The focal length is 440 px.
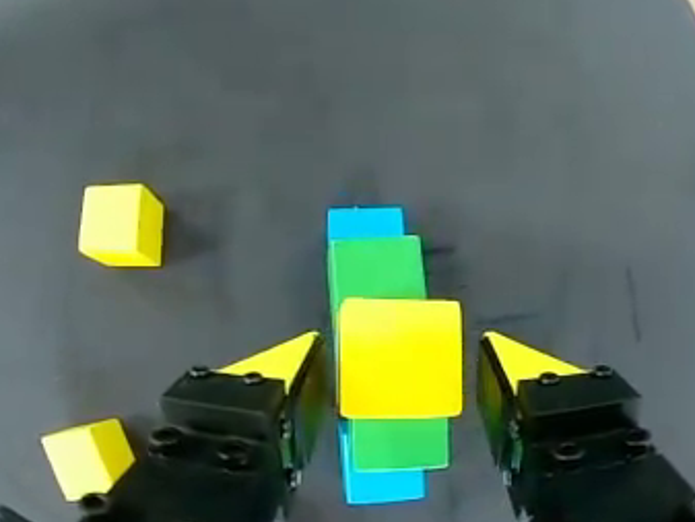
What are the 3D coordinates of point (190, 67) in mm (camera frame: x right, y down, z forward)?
(-92, -103, 216)

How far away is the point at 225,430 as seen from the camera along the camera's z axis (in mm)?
81

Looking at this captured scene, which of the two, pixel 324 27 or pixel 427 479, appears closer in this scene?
pixel 427 479

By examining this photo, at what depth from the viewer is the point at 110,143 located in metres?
0.205

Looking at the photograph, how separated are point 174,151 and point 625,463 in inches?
8.61

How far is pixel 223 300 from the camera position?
191mm

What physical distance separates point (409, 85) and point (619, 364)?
18.8 cm

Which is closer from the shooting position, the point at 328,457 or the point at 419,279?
the point at 419,279

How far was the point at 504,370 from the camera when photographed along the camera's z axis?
9.6cm

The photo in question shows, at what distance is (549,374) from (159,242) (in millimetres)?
173

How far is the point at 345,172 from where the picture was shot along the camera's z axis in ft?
0.679

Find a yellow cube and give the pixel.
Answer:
[401,345]

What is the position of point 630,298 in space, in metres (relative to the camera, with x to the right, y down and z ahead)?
(0.147, 0.026, 0.197)

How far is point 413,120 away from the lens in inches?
8.46

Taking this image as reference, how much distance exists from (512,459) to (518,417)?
0.011 m

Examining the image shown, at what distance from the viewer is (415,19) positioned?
0.756ft

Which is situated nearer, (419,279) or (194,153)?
(419,279)

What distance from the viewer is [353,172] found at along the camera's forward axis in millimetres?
207
